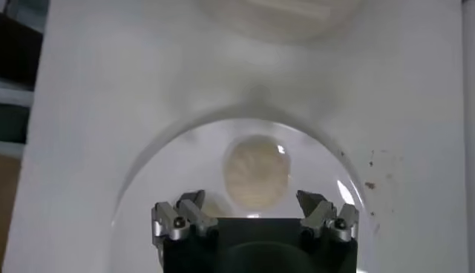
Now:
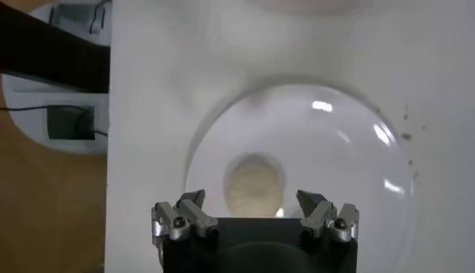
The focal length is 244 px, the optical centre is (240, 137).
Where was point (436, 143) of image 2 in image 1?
[401, 194]
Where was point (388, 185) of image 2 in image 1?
hidden
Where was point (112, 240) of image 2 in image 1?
out of view
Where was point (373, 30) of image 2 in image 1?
[344, 66]
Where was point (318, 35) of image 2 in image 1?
[284, 65]
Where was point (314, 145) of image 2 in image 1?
[269, 188]
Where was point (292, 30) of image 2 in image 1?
[257, 56]
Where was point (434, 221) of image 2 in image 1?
out of view
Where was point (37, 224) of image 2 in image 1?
out of view
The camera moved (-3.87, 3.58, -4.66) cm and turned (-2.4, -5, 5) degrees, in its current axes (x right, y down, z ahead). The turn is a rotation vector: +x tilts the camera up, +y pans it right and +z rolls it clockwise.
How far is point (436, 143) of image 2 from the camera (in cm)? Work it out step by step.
Match in image 1: (401, 194)
Lens distortion: small
With the camera's turn undone = (401, 194) rotated by (2.4, 5, -5) degrees = (436, 171)
Shift in y = 171 - 143 = 28 px
Pixels from centre = 171 - 137 = 34 px
Depth = (focal length * move down - pixels from centre * move ahead) / shift = (244 * 3.58 - 34 * (-4.66)) / 28 = (873.52 - (-158.44)) / 28 = 1031.96 / 28 = 36.9 cm
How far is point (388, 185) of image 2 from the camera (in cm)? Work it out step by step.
Match in image 1: hidden, so can't triangulate
Estimated depth: about 34.6 cm
